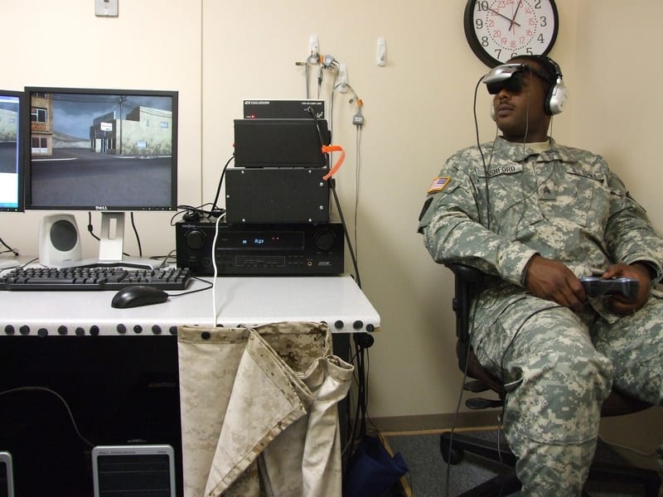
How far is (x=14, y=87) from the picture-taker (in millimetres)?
1578

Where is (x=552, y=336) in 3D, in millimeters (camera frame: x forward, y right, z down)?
(998, 493, 197)

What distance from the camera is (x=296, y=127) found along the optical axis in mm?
1204

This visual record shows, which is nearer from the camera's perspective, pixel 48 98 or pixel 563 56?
pixel 48 98

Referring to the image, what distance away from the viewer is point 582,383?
0.92 metres

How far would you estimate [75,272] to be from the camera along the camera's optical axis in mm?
1101

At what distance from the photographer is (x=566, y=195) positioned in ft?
4.41

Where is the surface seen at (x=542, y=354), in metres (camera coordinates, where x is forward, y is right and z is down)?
(0.97, 0.46, 0.23)

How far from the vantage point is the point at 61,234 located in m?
1.28

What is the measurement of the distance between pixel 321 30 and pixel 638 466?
6.15ft

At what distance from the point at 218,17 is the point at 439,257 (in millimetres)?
1166

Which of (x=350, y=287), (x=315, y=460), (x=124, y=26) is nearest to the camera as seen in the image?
(x=315, y=460)

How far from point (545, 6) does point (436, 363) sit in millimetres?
1477

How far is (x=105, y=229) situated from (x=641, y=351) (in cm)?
146

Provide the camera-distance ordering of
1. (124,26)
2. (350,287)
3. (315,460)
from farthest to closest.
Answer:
1. (124,26)
2. (350,287)
3. (315,460)

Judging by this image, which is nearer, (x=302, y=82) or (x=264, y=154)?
(x=264, y=154)

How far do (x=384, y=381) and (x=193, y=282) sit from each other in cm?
97

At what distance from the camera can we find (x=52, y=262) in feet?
4.09

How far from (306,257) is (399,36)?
99 centimetres

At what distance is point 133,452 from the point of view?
996 millimetres

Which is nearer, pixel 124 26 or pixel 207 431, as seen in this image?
pixel 207 431

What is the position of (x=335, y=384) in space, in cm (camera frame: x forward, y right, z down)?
(79, 1, 24)

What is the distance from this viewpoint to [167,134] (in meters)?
1.26
